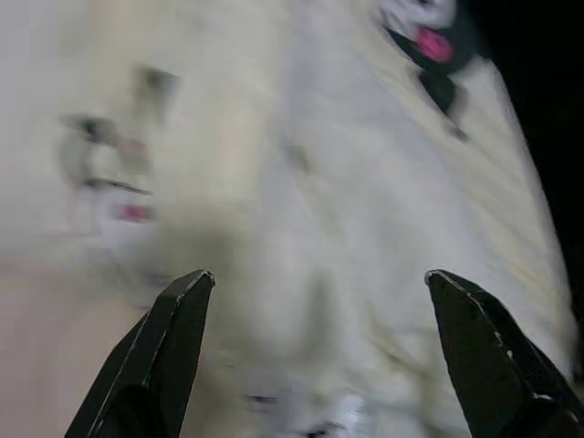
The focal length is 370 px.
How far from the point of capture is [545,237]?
0.357 metres

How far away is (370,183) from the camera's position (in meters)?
0.228

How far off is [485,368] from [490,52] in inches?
17.08

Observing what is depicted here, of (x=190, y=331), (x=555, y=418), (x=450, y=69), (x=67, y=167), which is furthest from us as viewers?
(x=450, y=69)

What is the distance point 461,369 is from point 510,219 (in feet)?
0.988

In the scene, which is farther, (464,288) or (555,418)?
(464,288)

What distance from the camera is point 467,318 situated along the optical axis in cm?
8.9

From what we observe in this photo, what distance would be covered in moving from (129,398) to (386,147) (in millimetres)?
205

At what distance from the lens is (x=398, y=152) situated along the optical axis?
23.3cm

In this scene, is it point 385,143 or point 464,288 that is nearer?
point 464,288

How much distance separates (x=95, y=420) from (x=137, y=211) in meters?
0.162

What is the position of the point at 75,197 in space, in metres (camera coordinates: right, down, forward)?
(-0.121, -0.010, 0.206)

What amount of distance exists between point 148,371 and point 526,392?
6.9 cm

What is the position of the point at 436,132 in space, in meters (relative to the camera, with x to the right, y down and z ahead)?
(0.134, -0.078, 0.347)

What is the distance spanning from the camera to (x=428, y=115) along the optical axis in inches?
13.85

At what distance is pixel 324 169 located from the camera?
0.754 ft

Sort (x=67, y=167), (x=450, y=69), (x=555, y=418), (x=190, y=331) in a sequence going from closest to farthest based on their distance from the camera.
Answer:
(x=555, y=418), (x=190, y=331), (x=67, y=167), (x=450, y=69)

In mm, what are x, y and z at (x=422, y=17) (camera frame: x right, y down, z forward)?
(140, -213, 398)

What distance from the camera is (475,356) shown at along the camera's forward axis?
0.084 m

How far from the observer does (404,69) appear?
0.362m

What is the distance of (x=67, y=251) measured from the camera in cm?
21.1

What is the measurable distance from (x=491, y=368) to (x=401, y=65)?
13.55 inches

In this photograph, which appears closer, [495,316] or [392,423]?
[495,316]
